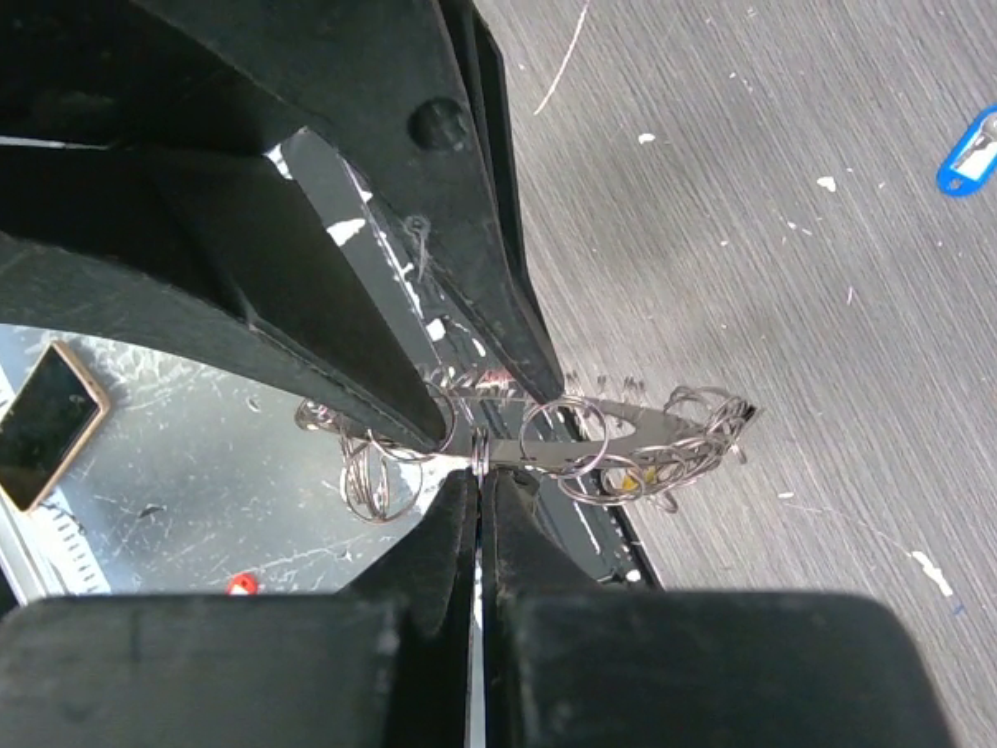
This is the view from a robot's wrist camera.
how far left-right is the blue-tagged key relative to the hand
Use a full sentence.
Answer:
Relative to the jaws, the side-to-side position of the blue-tagged key is 26.6cm to the right.
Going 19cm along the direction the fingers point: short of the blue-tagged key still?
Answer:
yes
